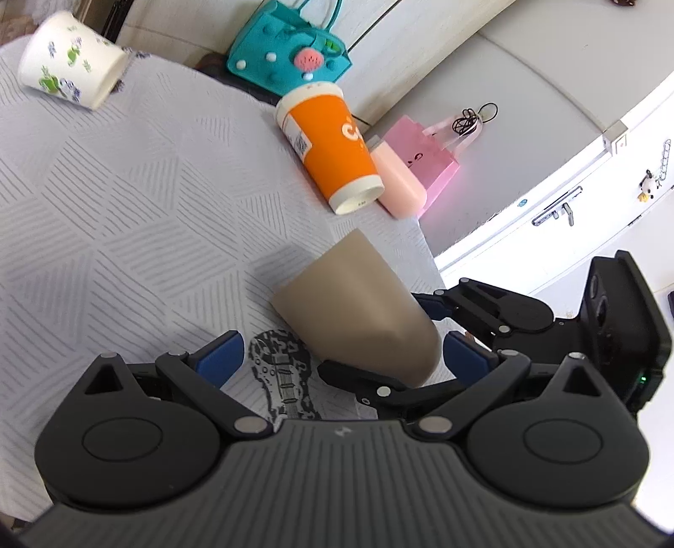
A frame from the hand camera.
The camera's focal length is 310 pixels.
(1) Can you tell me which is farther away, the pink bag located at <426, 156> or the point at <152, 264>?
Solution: The pink bag located at <426, 156>
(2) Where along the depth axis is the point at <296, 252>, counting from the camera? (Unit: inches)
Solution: 10 inches
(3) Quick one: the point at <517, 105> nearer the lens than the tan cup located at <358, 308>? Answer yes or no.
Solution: No
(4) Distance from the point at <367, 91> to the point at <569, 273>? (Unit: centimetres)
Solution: 138 centimetres
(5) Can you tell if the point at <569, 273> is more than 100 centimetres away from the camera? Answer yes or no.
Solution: Yes
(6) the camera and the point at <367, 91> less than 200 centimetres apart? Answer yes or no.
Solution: Yes
